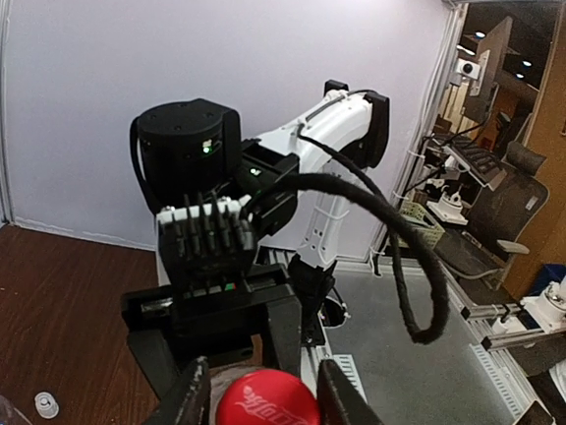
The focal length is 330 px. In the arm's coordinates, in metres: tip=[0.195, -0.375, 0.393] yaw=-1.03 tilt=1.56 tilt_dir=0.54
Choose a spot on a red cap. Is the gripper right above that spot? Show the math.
Red cap: pixel (266, 403)
Spot straight below the gripper: (263, 374)
Offset right in the picture ≈ 0.000 m
Offset up in the picture ≈ -0.014 m
Picture right, in the arm's axes = (cos(yaw), sin(yaw)) = (cos(-1.03), sin(-1.03)) = (0.515, -0.857)
Picture up, in the arm's axes = (-sin(yaw), cos(yaw)) = (0.857, 0.515)
Move = offset right × picture right + offset up × picture up = 0.000 × (0.515, -0.857) + (-0.014) × (0.857, 0.515) = (-0.012, -0.007) m
Target = tip + move = (0.195, -0.375) + (-0.012, -0.007) = (0.183, -0.382) m
Distance to move = √((-0.012)² + (-0.007)²) = 0.014 m
Lined up (within 0.02 m)? 0.014 < 0.02, so yes
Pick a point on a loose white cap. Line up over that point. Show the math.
Loose white cap: pixel (45, 404)
Spot straight below the gripper: (263, 374)
Offset right in the picture ≈ -0.244 m
Offset up in the picture ≈ 0.120 m, ignoring height (the point only appears below the landing spot because of the viewpoint)
Picture right, in the arm's axes = (cos(yaw), sin(yaw)) = (cos(-1.03), sin(-1.03)) = (0.515, -0.857)
Picture up, in the arm's axes = (-sin(yaw), cos(yaw)) = (0.857, 0.515)
Move = offset right × picture right + offset up × picture up = -0.244 × (0.515, -0.857) + 0.120 × (0.857, 0.515) = (-0.023, 0.271) m
Target = tip + move = (0.195, -0.375) + (-0.023, 0.271) = (0.172, -0.104) m
Distance to move = √((-0.023)² + 0.271²) = 0.272 m
Lined up to begin with (within 0.02 m)? 0.272 ≥ 0.02, so no
